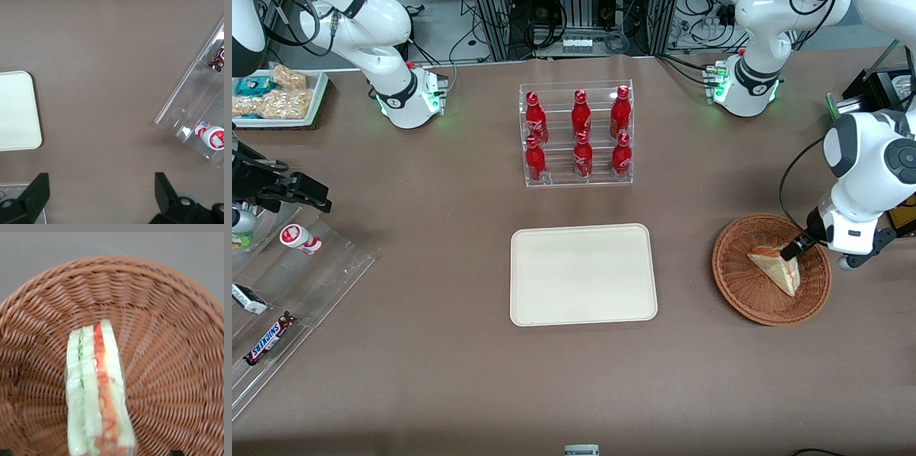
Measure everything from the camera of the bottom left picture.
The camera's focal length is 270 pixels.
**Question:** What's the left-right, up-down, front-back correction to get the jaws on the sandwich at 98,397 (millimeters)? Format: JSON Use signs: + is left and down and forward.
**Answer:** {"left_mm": -1, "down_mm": -21, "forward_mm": 55}

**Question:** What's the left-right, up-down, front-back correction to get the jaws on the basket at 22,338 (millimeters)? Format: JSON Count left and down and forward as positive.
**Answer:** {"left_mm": 83, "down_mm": -64, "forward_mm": 134}

